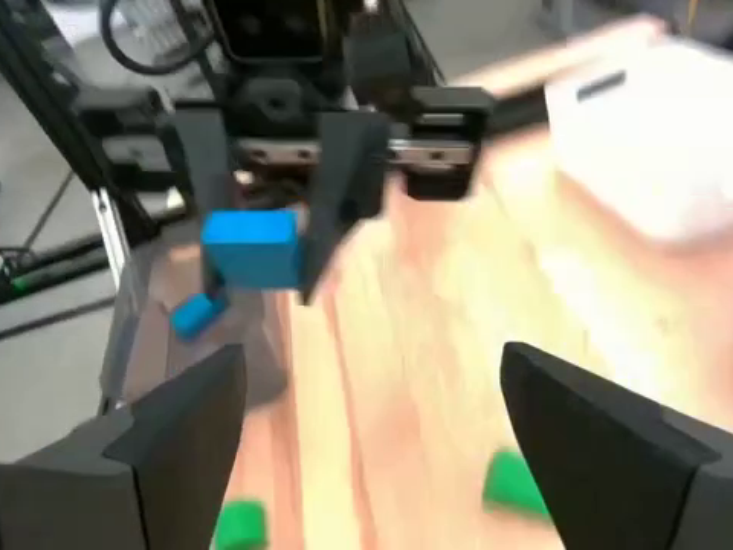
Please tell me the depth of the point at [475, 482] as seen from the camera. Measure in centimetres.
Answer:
Approximately 32.9 centimetres.
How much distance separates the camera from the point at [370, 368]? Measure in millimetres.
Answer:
Close to 415 millimetres.
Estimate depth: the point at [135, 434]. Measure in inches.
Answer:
I'd estimate 2.5 inches.
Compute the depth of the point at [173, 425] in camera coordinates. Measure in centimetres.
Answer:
6.6 centimetres or so.
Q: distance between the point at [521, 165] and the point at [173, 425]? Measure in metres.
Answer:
It's about 0.547 metres.
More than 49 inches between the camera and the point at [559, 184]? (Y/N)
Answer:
N
